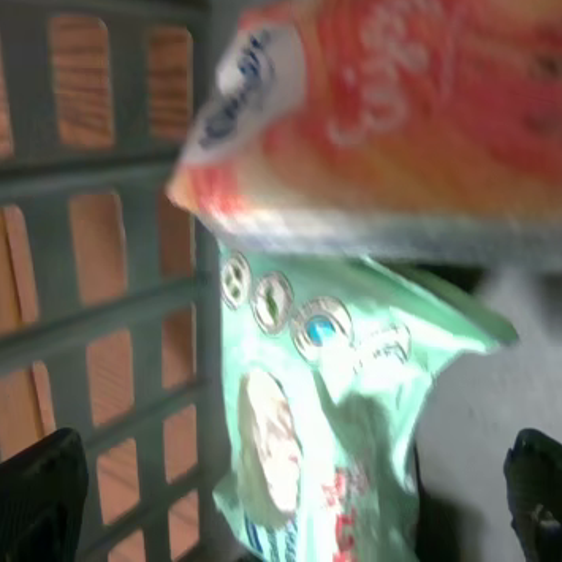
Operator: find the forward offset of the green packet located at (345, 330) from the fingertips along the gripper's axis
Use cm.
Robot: 1.9 centimetres
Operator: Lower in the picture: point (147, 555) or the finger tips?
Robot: point (147, 555)
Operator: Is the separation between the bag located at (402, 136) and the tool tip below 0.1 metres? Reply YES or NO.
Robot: YES
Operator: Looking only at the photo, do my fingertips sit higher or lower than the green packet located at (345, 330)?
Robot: lower
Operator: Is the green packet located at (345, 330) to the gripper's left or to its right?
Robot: right
